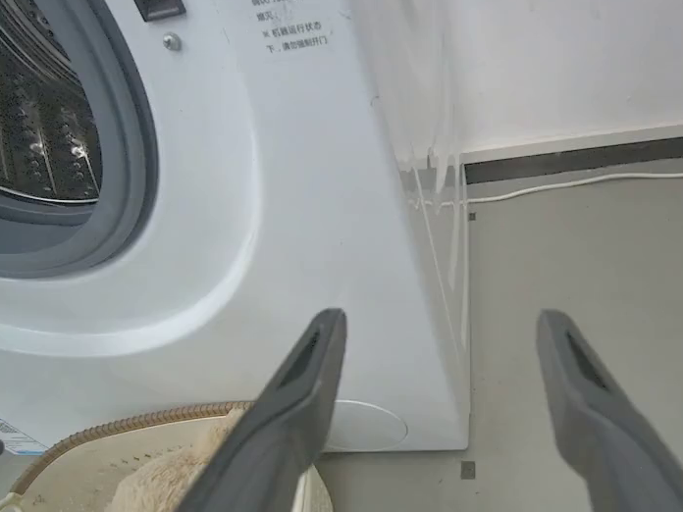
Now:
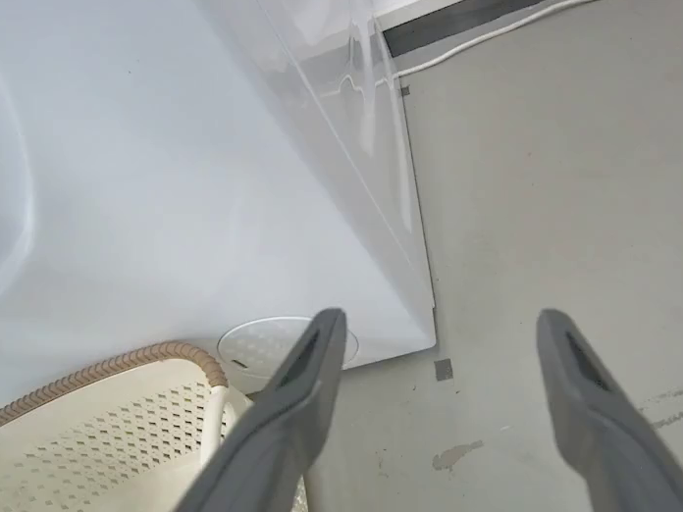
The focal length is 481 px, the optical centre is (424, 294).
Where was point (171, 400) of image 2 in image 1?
hidden
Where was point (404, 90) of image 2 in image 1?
[472, 216]
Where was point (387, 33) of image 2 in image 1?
[467, 166]
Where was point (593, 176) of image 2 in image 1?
[620, 329]
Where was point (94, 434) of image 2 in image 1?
[171, 459]
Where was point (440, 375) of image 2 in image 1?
[464, 474]
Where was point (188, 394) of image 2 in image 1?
hidden
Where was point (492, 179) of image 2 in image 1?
[534, 312]
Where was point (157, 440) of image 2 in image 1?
hidden
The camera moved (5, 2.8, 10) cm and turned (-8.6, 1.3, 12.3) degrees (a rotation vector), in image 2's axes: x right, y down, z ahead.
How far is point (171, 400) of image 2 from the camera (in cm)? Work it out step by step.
Same point in image 1: hidden, so can't triangulate
Depth ≈ 40.7 cm
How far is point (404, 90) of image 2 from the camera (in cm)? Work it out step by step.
Same point in image 1: (472, 216)
Lens distortion: small
Without the rotation = (472, 216) rotated by (8.6, -1.3, -12.3) degrees = (436, 132)
Shift in y = 132 - 90 = 42 px
Pixels from centre = 132 - 294 = -162 px
Depth = (focal length * move down - pixels from centre * move ahead) / shift = (481 * 2.8 - (-162) * 10) / 42 = (1346.8 - (-1620)) / 42 = 2966.8 / 42 = 70.6 cm
